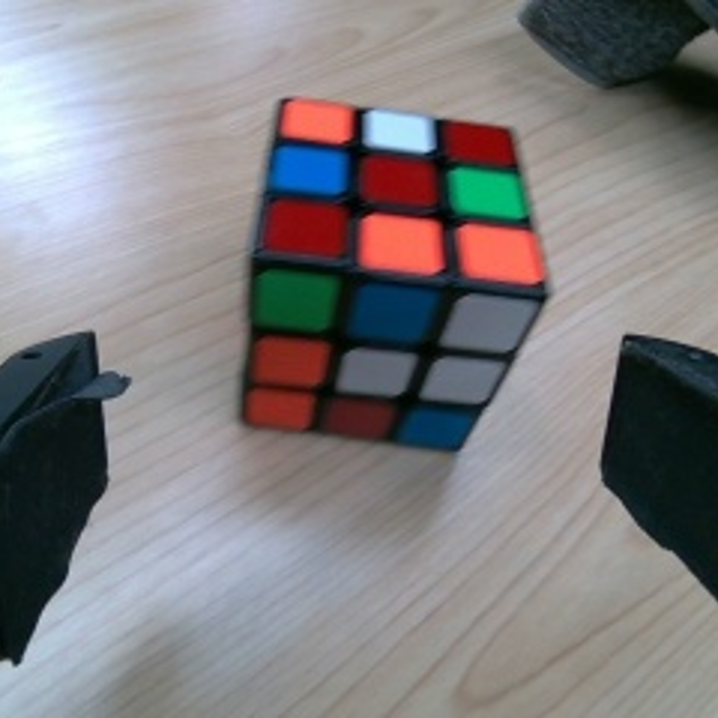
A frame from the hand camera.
Prompt: Hey, how wide's the cube @ (390, 270)? A rough figure will do.
Response: 5 cm.

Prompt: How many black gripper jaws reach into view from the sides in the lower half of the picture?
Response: There are two black gripper jaws.

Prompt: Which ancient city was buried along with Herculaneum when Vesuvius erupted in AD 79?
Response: Pompeii

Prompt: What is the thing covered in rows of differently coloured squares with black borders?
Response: A Rubik's cube

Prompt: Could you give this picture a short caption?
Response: A scrambled Rubik's cube sits on a pale wood-grain surface between two black gripper jaws.

Prompt: Please tell me the depth of the cube @ (390, 270) as seen from the camera. A rough figure will do.
Response: 12 cm.

